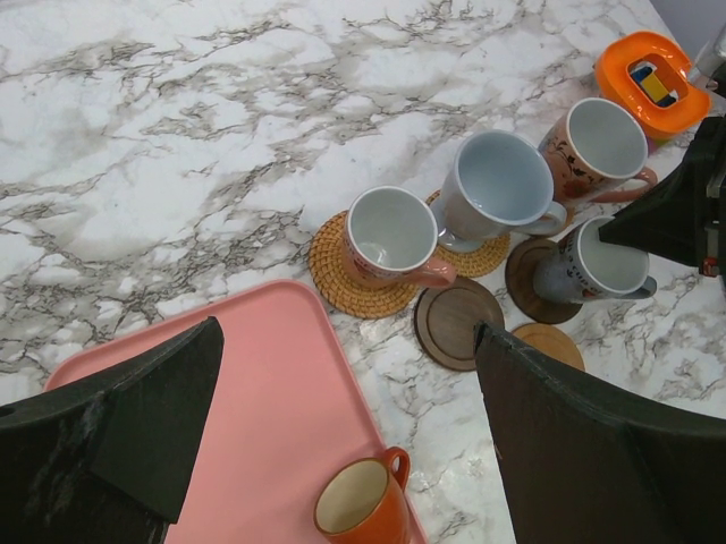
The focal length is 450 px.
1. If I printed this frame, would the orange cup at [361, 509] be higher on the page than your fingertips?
No.
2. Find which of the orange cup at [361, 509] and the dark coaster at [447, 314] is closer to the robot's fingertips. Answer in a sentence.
Pretty sure it's the orange cup.
